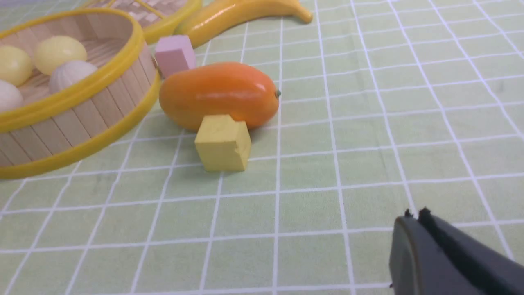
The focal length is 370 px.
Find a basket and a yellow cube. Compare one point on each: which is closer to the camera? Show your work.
Basket: at (68, 123), depth ≈ 34.6 cm
Yellow cube: at (222, 140), depth ≈ 30.6 cm
Depths: 30.6 < 34.6
Closer: yellow cube
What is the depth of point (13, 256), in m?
0.299
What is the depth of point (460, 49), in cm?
39.6
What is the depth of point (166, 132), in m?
0.381
